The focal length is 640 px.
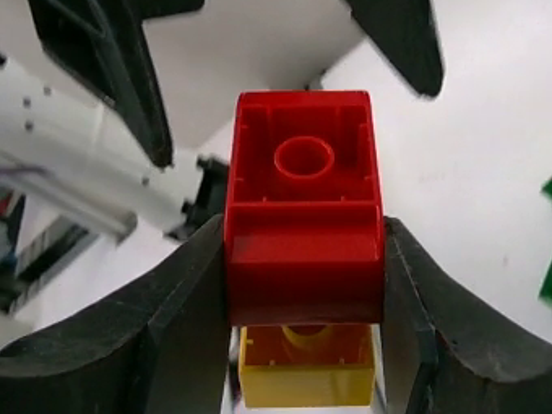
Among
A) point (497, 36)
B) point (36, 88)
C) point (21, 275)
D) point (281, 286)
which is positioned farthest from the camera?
point (21, 275)

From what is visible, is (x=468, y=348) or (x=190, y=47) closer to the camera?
(x=468, y=348)

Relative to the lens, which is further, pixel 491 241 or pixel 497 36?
pixel 497 36

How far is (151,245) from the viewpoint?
0.900 meters

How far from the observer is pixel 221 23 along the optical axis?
80.9cm

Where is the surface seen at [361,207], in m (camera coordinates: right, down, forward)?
(0.018, 0.000, 0.131)

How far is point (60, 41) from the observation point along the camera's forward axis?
0.214 m

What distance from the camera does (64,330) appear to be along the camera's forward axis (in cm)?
8.6

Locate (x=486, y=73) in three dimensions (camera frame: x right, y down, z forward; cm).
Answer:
(21.0, -13.3, 61.4)

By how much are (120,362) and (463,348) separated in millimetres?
39

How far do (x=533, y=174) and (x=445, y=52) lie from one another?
0.690ft

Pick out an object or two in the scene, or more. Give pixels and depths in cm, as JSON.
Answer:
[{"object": "red brick", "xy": [302, 202], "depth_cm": 13.3}, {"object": "yellow brick", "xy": [306, 366], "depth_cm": 15.3}]

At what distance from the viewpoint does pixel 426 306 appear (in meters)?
0.091

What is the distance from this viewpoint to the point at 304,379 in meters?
0.154

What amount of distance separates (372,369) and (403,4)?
119 mm

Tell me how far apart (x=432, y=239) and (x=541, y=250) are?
10.5 centimetres

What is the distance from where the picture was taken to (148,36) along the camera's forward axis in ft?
2.651

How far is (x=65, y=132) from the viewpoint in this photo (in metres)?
0.523
